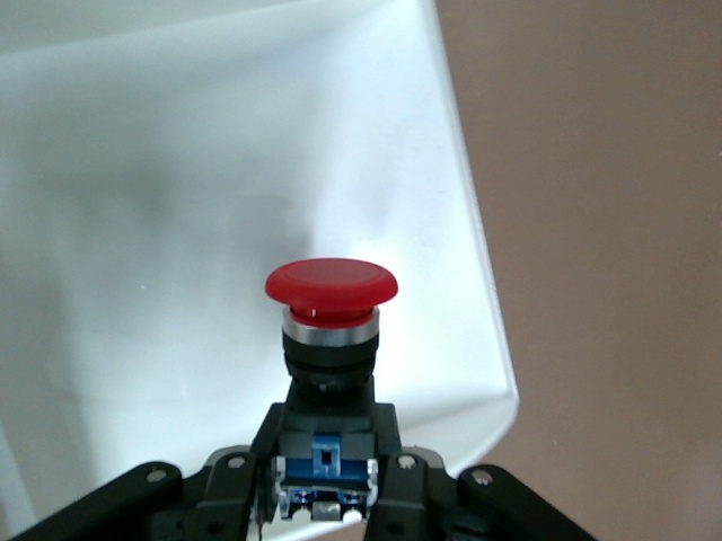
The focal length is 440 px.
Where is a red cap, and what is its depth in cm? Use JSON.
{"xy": [329, 292], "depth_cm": 12.5}
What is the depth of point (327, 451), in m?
0.124
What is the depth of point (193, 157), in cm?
24.3
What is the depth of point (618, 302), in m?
0.415
